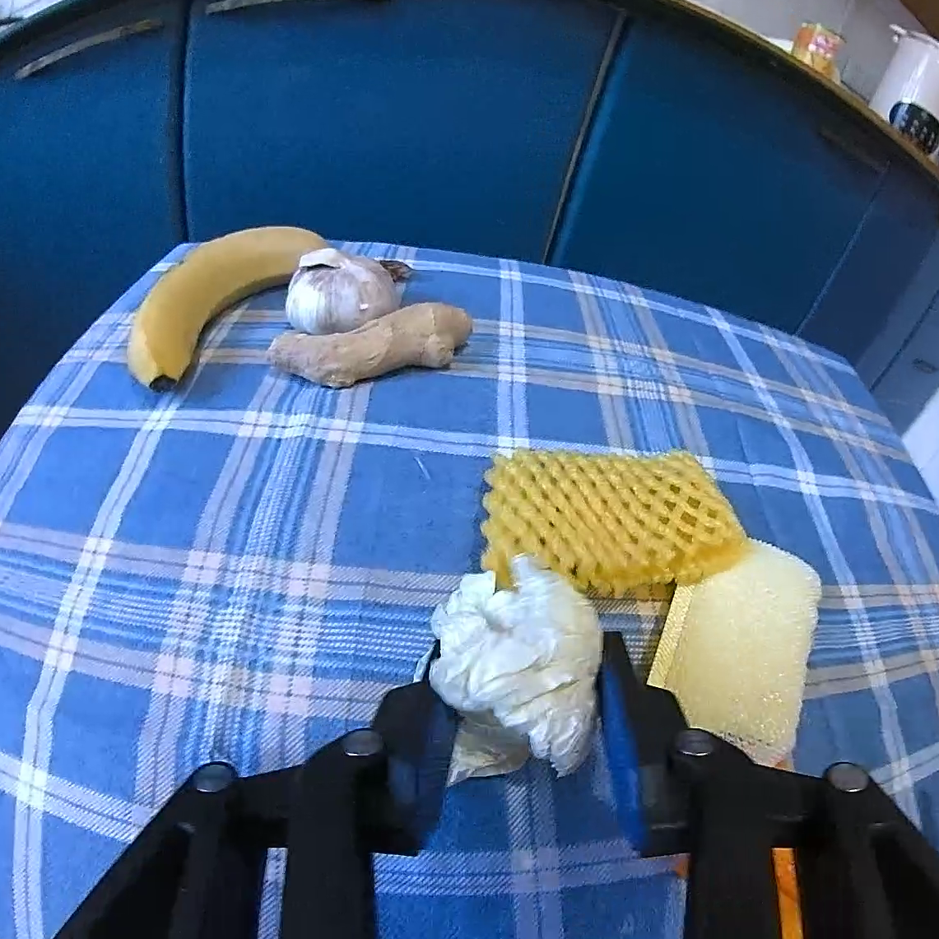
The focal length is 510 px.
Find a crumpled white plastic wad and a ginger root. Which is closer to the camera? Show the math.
Crumpled white plastic wad: pixel (513, 661), depth: about 9.7 cm
Ginger root: pixel (374, 348), depth: about 19.8 cm
Depths: 9.7 < 19.8
Closer to the camera: crumpled white plastic wad
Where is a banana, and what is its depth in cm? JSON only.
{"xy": [217, 290], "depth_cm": 20.3}
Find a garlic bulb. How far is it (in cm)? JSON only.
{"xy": [337, 290], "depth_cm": 20.2}
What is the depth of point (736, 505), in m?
0.214
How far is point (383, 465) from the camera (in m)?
0.182
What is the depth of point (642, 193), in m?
0.464
